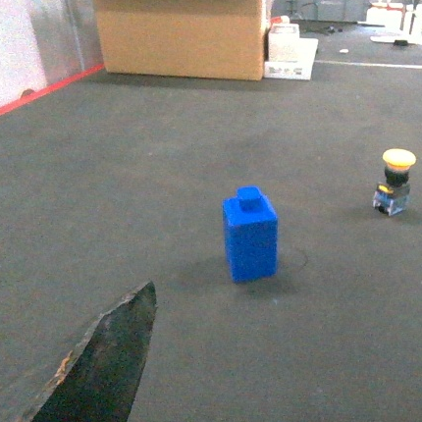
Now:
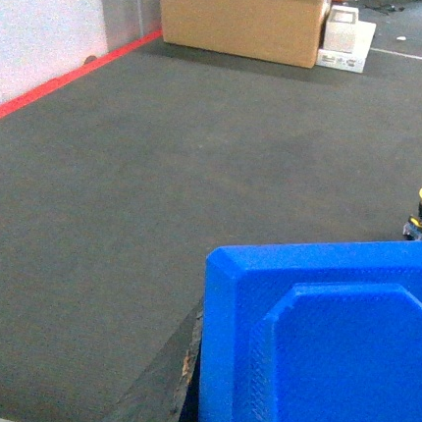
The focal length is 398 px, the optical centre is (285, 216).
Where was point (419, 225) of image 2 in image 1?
[388, 191]
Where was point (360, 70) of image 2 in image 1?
[308, 77]
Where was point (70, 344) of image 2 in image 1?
[0, 363]
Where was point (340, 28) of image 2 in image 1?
[283, 40]
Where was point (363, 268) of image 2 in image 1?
moved
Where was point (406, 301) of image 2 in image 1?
moved
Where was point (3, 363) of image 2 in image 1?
out of view
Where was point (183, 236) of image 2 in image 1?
[135, 236]
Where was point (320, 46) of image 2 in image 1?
[265, 58]
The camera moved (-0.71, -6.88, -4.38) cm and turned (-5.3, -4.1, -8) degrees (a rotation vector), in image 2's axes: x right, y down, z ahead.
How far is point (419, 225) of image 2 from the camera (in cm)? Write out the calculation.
Match in image 1: (388, 191)
Lens distortion: small
Corrected for the turn = (388, 191) rotated by (5.3, 4.1, 8) degrees = (425, 170)
Shift in y = 170 − 225 = -55 px
Pixels from centre = 170 − 216 = -46 px
Depth = (focal length × move down − pixels from centre × move ahead) ÷ shift = (398 × (-6.88) − (-46) × (-4.38)) ÷ (-55) = (-2738.24 − 201.48) ÷ (-55) = -2939.72 ÷ (-55) = 53.4 cm
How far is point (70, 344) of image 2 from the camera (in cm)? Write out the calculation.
Match in image 1: (0, 363)
Lens distortion: small
Corrected for the turn = (0, 363) rotated by (5.3, 4.1, 8) degrees = (33, 281)
Shift in y = 281 − 344 = -63 px
Pixels from centre = 281 − 216 = 65 px
Depth = (focal length × move down − pixels from centre × move ahead) ÷ shift = (398 × (-6.88) − 65 × (-4.38)) ÷ (-63) = (-2738.24 − (-284.7)) ÷ (-63) = -2453.54 ÷ (-63) = 38.9 cm
